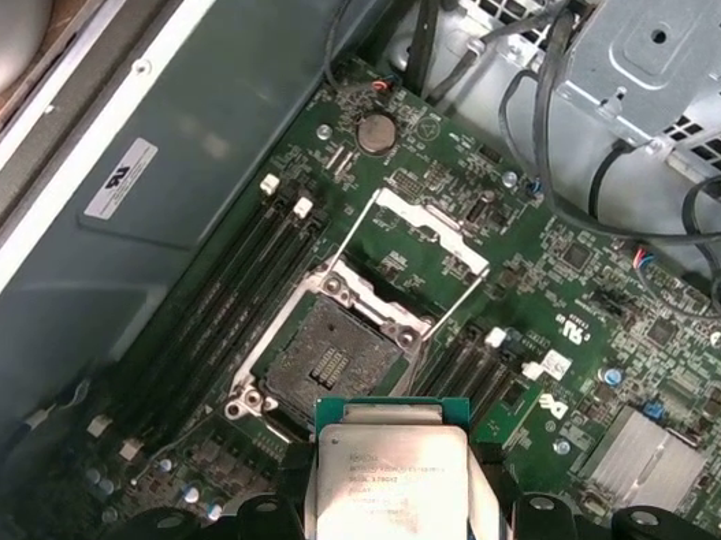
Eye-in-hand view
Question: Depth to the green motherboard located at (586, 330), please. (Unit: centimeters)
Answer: Roughly 28.2 cm from the viewpoint.

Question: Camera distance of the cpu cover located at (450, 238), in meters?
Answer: Maybe 0.284 m.

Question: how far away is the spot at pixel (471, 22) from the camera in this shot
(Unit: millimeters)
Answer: Somewhere near 304 mm.

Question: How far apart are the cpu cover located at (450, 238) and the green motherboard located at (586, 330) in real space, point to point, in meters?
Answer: Estimated: 0.085 m.

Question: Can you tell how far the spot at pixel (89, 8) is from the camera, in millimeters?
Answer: I'd say 308 mm.

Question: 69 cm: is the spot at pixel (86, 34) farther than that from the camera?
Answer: No

